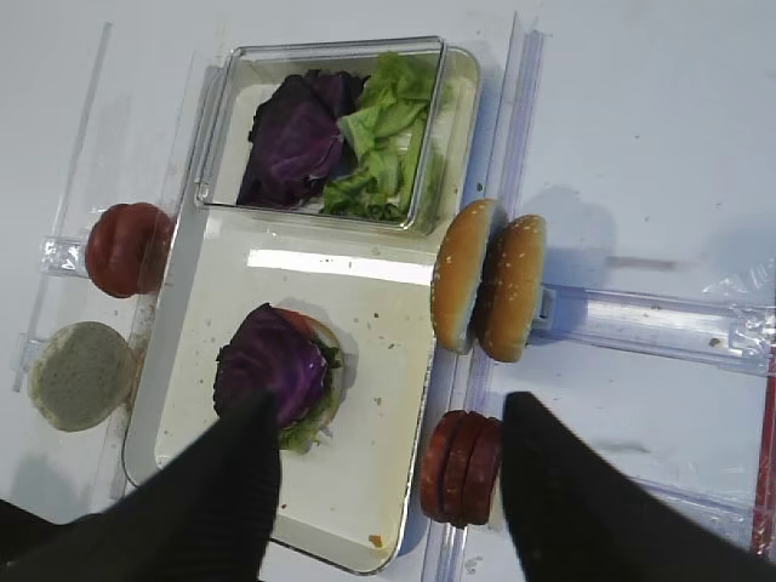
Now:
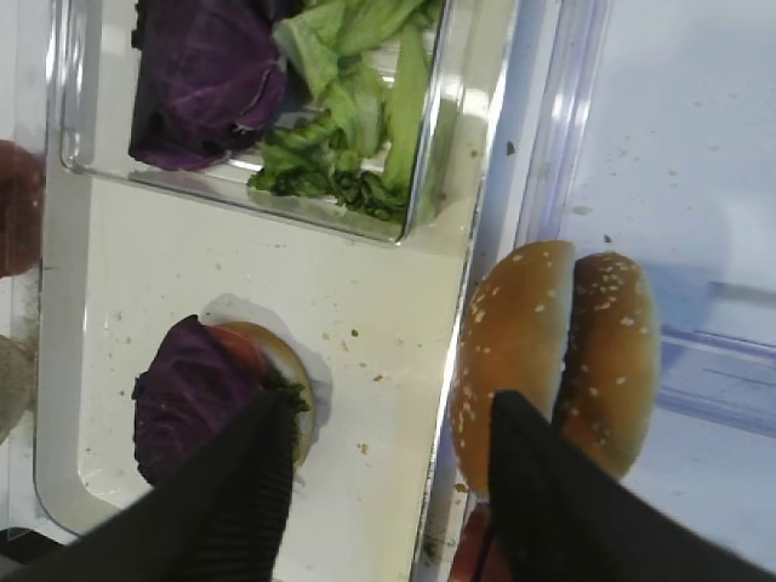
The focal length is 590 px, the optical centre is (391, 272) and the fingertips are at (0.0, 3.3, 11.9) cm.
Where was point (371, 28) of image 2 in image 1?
[395, 121]
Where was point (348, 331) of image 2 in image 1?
[372, 314]
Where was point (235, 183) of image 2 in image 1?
[304, 214]
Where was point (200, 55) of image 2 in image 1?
[291, 139]
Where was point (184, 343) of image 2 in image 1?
[260, 317]
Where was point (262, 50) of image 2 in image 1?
[329, 131]
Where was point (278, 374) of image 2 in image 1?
[321, 341]
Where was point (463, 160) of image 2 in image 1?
[450, 195]
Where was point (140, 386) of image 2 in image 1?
[223, 351]
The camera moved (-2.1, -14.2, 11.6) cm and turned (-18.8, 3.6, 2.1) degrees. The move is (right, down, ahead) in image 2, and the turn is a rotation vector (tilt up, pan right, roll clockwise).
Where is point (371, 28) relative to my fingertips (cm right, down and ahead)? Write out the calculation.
Match in image 1: (395, 121)
Lens distortion: small
Corrected for the turn = (395, 121) rotated by (18.8, -3.6, -2.1) degrees = (345, -113)
Disparity in y = -113 - 28 = -141 px
Pixels from centre = -113 - 272 = -385 px
Depth = (focal length * move down - pixels from centre * move ahead) / disparity = (590 * (-14.2) - (-385) * 11.6) / (-141) = (-8378 - (-4466)) / (-141) = -3912 / (-141) = 27.7 cm
Right of the camera = (x - centre x) * depth / focal length = (371 - 391) * 27.7 / 590 = -0.9 cm
Down from the camera = (y - centre y) * depth / focal length = (28 - 272) * 27.7 / 590 = -11.5 cm
From the fingertips = (right, down, depth) - fingertips = (-0.9, -11.5, 27.7) - (0.0, 3.3, 11.9) = (-0.9, -14.8, 15.8) cm
Between the fingers? no
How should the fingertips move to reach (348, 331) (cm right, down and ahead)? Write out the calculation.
Match in image 1: (372, 314)
Lens distortion: small
Corrected for the turn = (372, 314) rotated by (18.8, -3.6, -2.1) degrees = (331, 118)
Disparity in y = 118 - 331 = -213 px
Pixels from centre = 118 - 272 = -154 px
Depth = (focal length * move down - pixels from centre * move ahead) / disparity = (590 * (-14.2) - (-154) * 11.6) / (-213) = (-8378 - (-1786.4)) / (-213) = -6591.6 / (-213) = 30.9 cm
Right of the camera = (x - centre x) * depth / focal length = (348 - 391) * 30.9 / 590 = -2.3 cm
Down from the camera = (y - centre y) * depth / focal length = (331 - 272) * 30.9 / 590 = 3.1 cm
From the fingertips = (right, down, depth) - fingertips = (-2.3, 3.1, 30.9) - (0.0, 3.3, 11.9) = (-2.3, -0.2, 19.0) cm
Between the fingers? no
